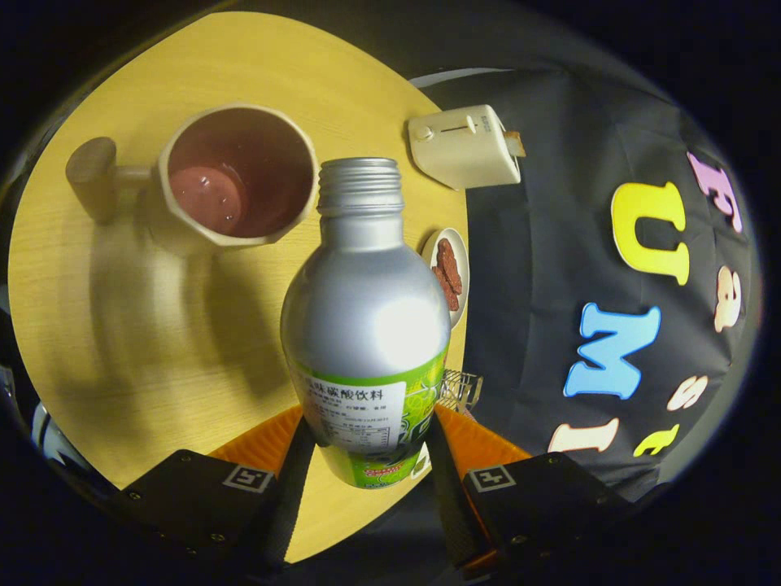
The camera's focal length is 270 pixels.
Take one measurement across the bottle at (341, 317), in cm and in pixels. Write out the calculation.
Physical size ≈ 5.7 cm
Edge pixels: (283, 307), (449, 336)
Size in pixels = √((449 − 283)² + (336 − 307)²) = 169 px
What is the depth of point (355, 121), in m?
0.32
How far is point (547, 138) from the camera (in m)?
0.51
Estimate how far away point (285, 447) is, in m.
0.09
